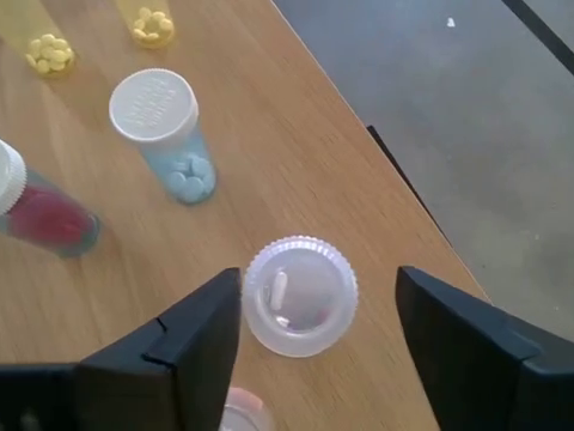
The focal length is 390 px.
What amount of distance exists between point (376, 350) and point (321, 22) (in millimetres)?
1460

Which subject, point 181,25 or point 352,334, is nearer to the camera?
point 352,334

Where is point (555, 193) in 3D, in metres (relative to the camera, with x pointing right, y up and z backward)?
(0.855, 0.071, -1.219)

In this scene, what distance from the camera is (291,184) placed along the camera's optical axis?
17.4cm

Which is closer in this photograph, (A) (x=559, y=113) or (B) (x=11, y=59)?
(B) (x=11, y=59)

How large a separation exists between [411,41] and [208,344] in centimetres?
153.4

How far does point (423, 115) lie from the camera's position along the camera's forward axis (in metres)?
1.291

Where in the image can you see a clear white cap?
(299,314)

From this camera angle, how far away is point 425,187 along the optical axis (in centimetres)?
121.4

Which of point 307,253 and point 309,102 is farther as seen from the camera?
point 309,102

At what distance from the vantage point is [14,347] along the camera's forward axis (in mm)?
152

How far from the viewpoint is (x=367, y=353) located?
0.501 feet

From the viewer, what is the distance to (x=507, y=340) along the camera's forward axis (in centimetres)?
6.5

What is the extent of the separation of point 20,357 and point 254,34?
0.591 feet

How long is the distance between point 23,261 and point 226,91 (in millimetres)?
118

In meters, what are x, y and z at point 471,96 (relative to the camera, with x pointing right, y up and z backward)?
(0.634, 0.408, -1.319)

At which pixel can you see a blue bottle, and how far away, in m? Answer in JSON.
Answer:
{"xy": [183, 169], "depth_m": 0.144}

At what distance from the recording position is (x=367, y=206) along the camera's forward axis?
0.564 ft

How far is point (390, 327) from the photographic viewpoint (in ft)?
0.512
